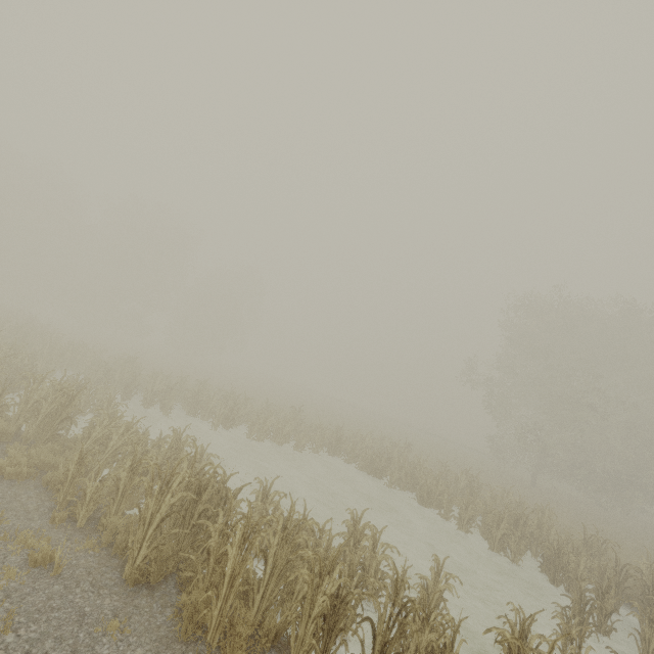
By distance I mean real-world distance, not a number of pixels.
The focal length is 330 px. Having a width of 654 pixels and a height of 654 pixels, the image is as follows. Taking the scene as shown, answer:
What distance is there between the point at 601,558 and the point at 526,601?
15.8 feet

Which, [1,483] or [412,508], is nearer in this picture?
[1,483]

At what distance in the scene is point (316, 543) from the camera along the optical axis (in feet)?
24.7

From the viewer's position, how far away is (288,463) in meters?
16.8

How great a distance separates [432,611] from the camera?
19.7 feet

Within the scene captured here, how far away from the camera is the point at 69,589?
4.84 metres

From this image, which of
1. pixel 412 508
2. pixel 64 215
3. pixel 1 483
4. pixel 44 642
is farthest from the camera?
pixel 64 215

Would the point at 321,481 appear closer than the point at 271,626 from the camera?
No

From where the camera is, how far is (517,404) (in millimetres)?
31844

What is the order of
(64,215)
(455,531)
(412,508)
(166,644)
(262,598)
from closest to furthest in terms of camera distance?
(166,644), (262,598), (455,531), (412,508), (64,215)

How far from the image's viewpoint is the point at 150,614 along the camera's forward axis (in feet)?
15.9

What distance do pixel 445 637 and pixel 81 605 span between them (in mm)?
5388

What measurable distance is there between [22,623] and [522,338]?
3061cm

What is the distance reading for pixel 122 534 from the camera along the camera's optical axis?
5906 mm

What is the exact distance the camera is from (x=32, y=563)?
5000 millimetres

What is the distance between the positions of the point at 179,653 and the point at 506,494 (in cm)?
1720

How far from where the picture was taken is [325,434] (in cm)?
1850

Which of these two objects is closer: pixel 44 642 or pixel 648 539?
pixel 44 642
